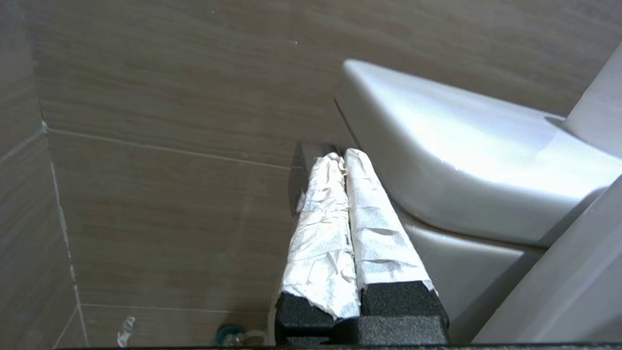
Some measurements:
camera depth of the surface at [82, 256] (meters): 0.448
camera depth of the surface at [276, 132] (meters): 0.383
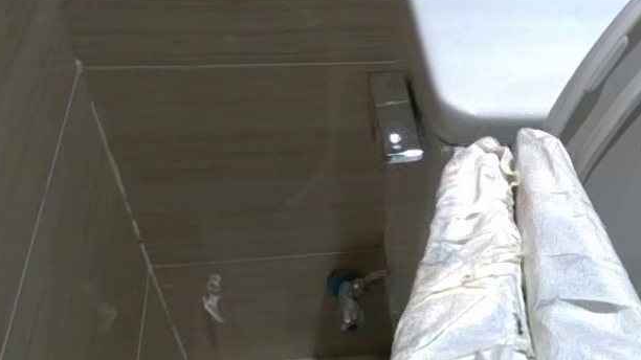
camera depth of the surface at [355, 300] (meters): 0.930
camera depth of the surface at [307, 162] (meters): 0.784
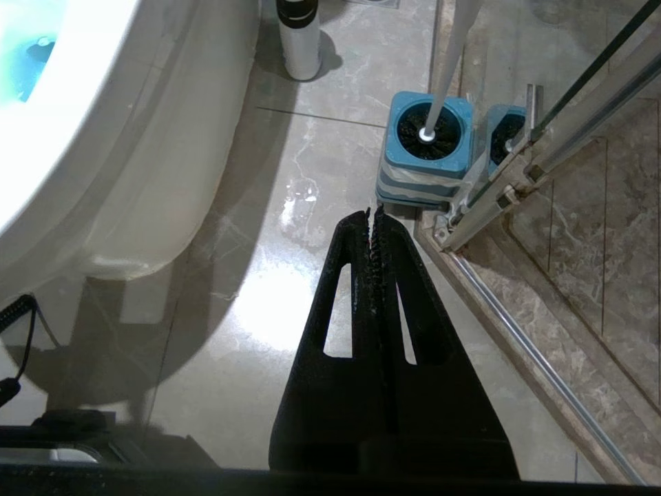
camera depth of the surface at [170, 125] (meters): 0.490
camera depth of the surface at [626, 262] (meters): 0.661
